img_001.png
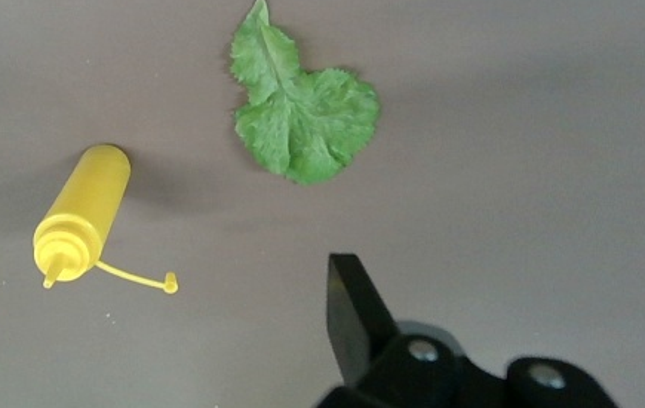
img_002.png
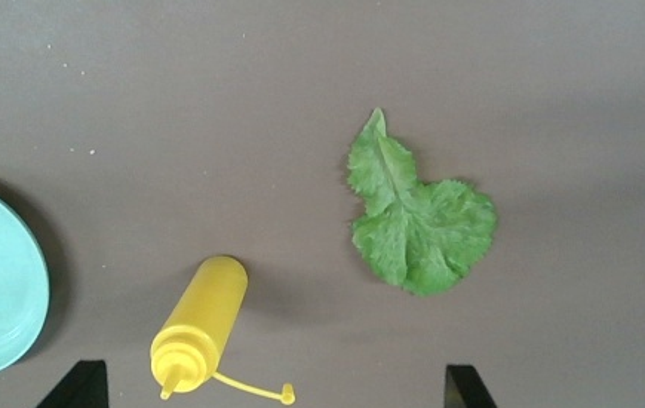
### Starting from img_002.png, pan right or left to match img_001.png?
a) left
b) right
b

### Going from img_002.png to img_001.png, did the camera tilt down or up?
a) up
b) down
b

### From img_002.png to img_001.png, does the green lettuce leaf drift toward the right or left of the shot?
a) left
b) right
a

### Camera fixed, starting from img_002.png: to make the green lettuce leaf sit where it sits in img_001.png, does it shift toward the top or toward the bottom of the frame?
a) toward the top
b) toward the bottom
a

